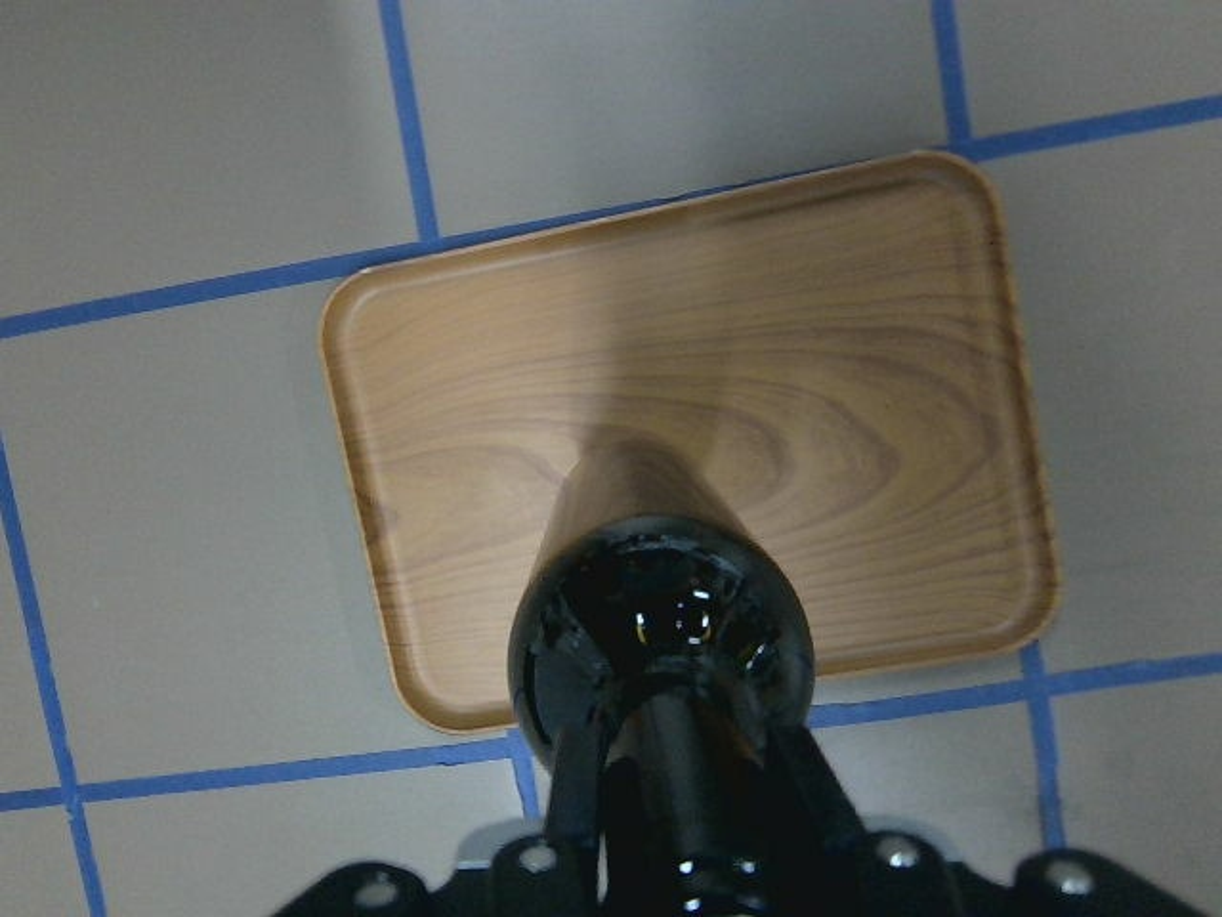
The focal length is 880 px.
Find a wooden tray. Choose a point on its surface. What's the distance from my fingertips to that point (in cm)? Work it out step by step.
Where the fingertips would meet: pixel (684, 778), depth ~ 16.0 cm
Wooden tray: pixel (812, 333), depth ~ 39.8 cm
Ahead = object depth - fingertip depth = 39.8 - 16.0 = 23.8 cm
Right of the fingertips ~ 7.5 cm
Down from the fingertips ~ -11.4 cm
Straight-line distance = sqrt(ahead**2 + right**2 + down**2) = sqrt(23.8**2 + 7.5**2 + (-11.4)**2) = 27.4 cm
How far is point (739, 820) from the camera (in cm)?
13.0
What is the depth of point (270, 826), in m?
0.447
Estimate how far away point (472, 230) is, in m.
0.410
